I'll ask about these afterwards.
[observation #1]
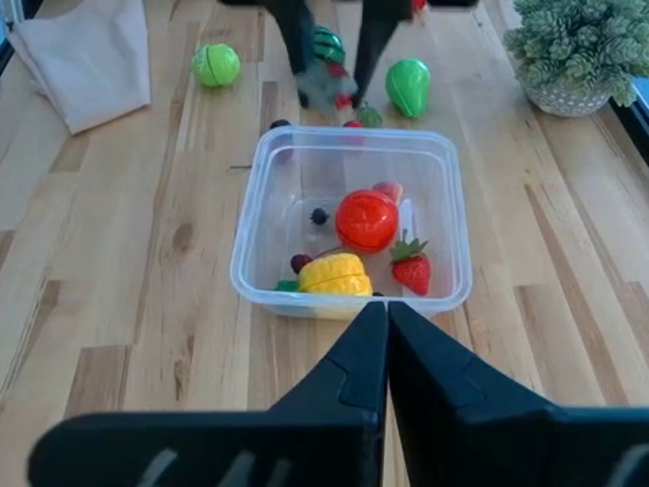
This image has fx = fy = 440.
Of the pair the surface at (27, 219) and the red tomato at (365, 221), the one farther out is the surface at (27, 219).
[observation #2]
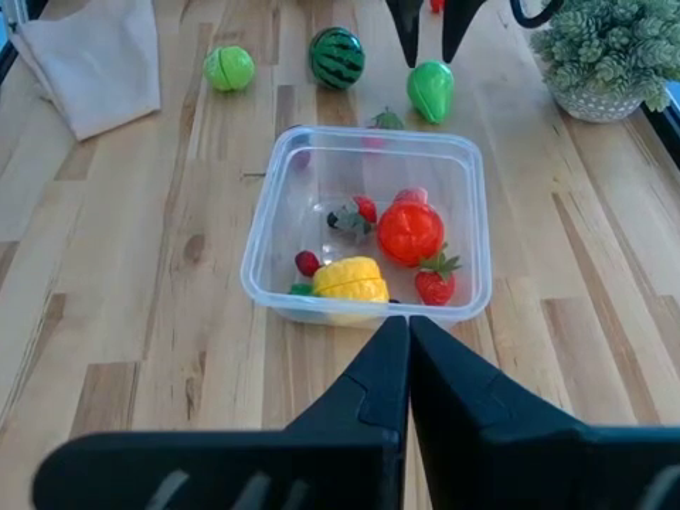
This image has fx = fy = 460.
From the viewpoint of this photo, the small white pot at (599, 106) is 44.7 cm away.
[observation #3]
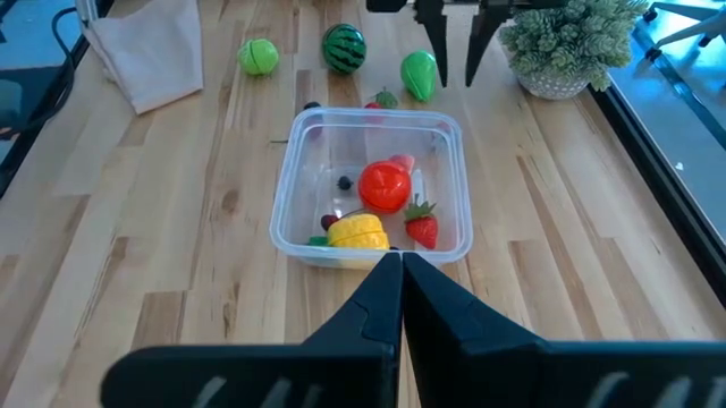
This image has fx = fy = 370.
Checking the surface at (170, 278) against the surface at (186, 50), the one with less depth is the surface at (170, 278).
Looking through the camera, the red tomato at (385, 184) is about 36.7 cm away.
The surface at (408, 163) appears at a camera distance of 41.1 cm.
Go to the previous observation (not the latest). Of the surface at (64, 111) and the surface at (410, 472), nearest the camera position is the surface at (410, 472).
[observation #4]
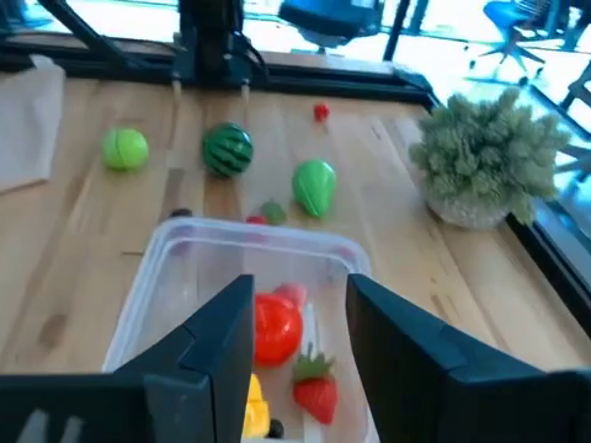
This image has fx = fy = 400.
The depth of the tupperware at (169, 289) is 32.0 cm.
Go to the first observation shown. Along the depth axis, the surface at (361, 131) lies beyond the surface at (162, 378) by 5.8 cm.
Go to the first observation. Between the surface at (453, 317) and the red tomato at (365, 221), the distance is 10.7 cm.
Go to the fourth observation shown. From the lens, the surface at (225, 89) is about 63.9 cm away.
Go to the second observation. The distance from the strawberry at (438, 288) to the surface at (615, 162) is 25.4 cm.
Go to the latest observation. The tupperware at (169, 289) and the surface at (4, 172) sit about 25.1 cm from each other.
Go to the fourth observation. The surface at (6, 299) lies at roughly 30.8 cm from the camera.
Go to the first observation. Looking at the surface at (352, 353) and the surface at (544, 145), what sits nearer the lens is the surface at (352, 353).
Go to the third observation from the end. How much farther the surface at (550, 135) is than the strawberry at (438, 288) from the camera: 12.0 cm.
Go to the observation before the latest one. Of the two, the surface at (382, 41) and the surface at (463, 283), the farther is the surface at (382, 41).
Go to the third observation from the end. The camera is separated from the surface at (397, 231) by 36.3 cm.
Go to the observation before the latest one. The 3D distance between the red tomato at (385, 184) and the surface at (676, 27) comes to 263.9 cm.
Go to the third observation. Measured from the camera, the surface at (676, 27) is 208.1 cm away.
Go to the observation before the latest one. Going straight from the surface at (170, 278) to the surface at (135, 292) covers 3.2 cm.
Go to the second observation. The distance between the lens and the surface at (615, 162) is 45.0 cm.
